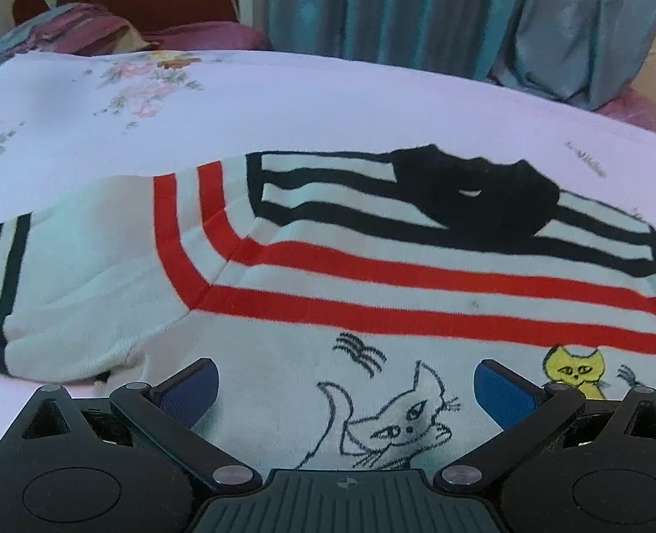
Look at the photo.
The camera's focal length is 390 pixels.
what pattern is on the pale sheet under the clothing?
small flower prints
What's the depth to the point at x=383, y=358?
8 inches.
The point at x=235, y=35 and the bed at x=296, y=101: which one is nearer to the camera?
The bed at x=296, y=101.
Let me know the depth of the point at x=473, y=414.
7 inches.
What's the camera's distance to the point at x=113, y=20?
44 inches.
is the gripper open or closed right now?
the gripper is open, with a wide gap between its fingers.
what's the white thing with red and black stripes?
a sweater
